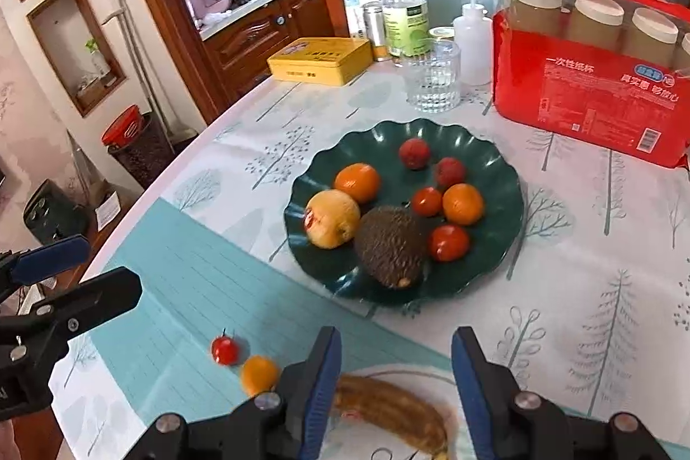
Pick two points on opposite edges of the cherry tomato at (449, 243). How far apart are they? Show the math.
True size: about 3.3 cm
Endpoints: (449, 224), (449, 261)
Size in the image = 261 - 224 = 37 px
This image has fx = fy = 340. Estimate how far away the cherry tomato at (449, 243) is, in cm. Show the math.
Distance = focal length * true size / size in the image = 340 * 3.3 / 37 = 30.3 cm
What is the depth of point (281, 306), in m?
0.313
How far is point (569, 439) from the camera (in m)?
0.062
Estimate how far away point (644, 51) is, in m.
0.243
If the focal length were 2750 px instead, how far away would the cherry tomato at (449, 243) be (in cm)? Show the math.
Distance = focal length * true size / size in the image = 2750 * 3.3 / 37 = 245.3 cm
